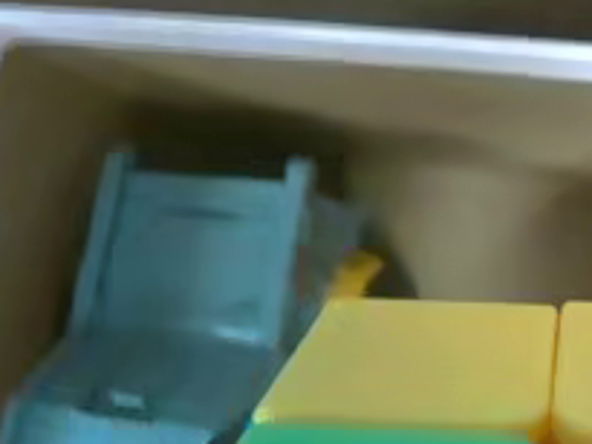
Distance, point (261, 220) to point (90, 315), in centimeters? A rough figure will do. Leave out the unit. 4
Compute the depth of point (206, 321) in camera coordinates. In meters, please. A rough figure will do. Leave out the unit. 0.20
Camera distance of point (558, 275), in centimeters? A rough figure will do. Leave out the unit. 23
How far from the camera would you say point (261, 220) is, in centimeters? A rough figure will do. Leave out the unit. 20
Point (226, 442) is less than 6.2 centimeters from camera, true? no
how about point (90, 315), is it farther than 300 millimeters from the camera no
